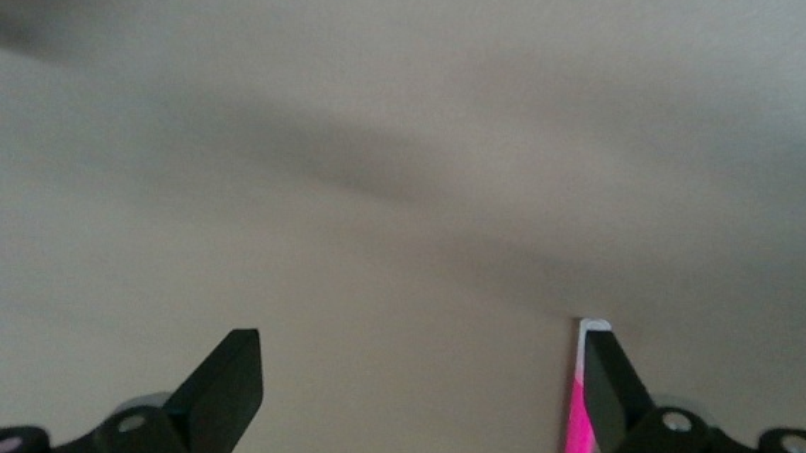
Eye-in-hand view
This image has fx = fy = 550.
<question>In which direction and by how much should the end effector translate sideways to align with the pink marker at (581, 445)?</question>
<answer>right by 8.2 centimeters</answer>
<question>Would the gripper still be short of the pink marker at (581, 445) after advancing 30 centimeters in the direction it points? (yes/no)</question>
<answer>no</answer>
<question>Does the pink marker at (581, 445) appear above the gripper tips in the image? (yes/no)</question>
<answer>no</answer>
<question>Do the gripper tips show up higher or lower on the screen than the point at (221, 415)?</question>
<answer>higher</answer>
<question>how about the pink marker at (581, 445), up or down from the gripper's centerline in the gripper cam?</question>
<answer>down</answer>
